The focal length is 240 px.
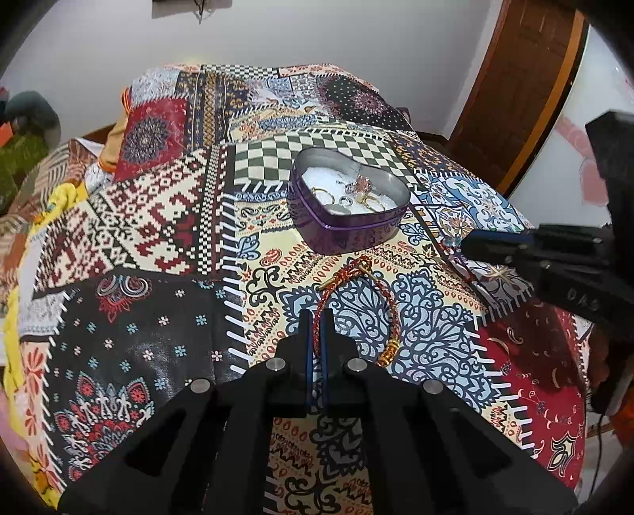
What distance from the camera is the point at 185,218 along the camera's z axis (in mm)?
178

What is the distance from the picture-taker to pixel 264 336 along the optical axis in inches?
5.08

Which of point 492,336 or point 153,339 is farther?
point 492,336

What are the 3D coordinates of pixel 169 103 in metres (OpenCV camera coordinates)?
(-0.321, -0.326, 0.376)

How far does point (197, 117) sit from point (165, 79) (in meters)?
0.160

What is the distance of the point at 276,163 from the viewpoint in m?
0.226

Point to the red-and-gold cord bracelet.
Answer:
[349, 305]

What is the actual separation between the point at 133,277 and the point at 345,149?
25.3 centimetres

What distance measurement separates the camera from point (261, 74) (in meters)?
0.578

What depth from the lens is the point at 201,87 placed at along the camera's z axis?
41.5 cm

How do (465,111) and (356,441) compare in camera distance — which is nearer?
(356,441)

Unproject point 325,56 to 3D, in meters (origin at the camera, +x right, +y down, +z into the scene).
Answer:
(0.045, -1.176, 1.081)

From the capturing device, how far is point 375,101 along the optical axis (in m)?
0.590

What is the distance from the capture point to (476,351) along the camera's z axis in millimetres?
119

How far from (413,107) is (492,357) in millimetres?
2021

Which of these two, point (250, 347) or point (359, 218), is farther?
point (359, 218)

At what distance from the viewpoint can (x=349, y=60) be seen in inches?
44.75

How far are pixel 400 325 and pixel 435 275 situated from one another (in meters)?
0.055
